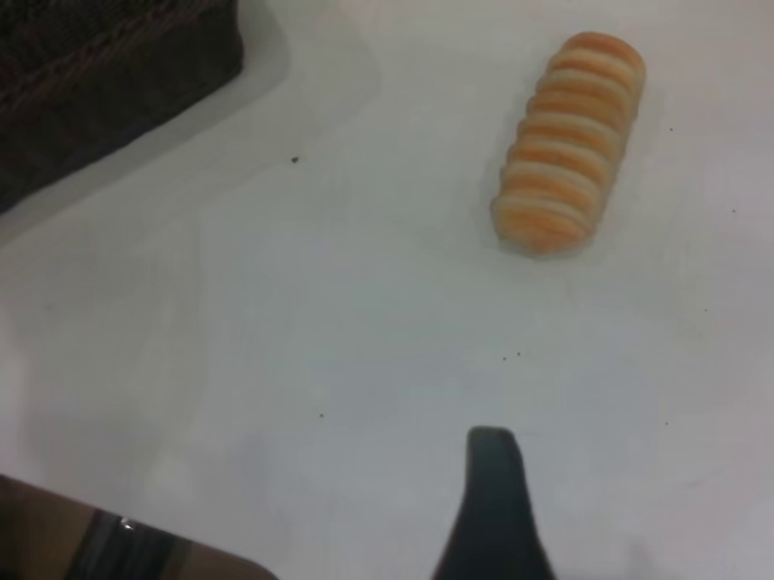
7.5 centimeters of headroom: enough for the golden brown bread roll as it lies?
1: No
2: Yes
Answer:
2
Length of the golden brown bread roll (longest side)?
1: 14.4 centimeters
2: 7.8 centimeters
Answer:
1
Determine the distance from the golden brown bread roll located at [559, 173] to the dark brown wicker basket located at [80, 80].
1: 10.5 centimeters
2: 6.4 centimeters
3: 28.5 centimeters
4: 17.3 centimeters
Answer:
3
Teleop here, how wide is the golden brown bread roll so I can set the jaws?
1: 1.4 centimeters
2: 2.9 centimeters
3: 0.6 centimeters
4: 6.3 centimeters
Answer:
4
